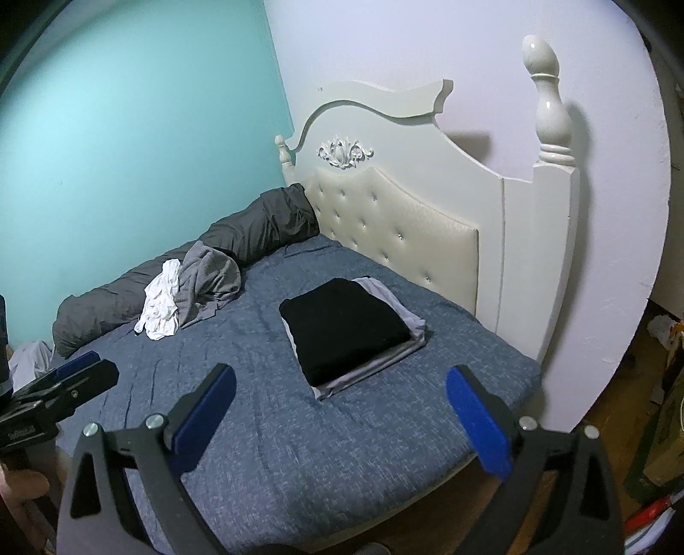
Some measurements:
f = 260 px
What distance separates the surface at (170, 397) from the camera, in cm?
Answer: 58.7 cm
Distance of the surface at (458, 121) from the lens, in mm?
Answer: 456 mm
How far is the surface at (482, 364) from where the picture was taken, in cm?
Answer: 43.8 cm
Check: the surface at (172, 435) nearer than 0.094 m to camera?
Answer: Yes
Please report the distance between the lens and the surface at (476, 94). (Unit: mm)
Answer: 374 mm
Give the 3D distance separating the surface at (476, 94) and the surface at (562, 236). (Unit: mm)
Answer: 341 mm
